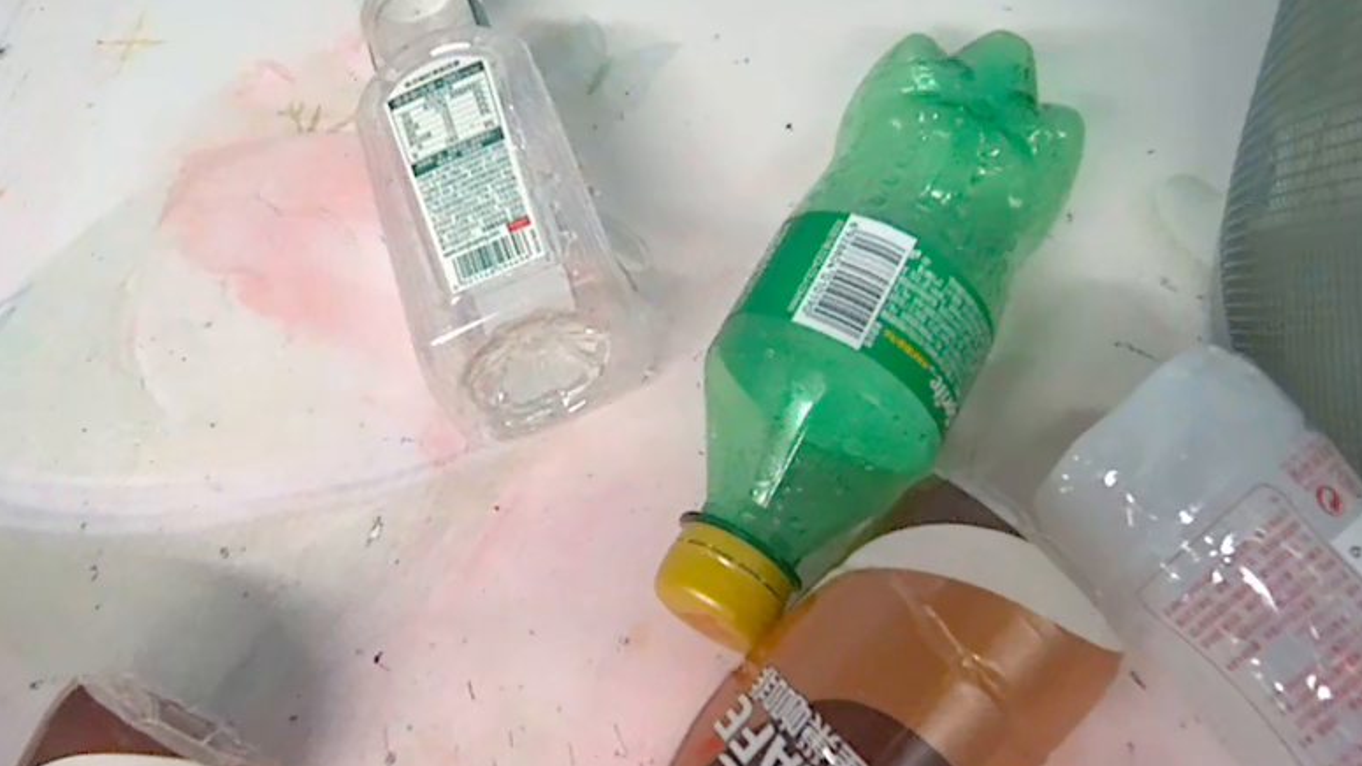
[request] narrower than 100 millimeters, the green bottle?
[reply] Yes.
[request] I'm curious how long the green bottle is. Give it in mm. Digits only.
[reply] 164
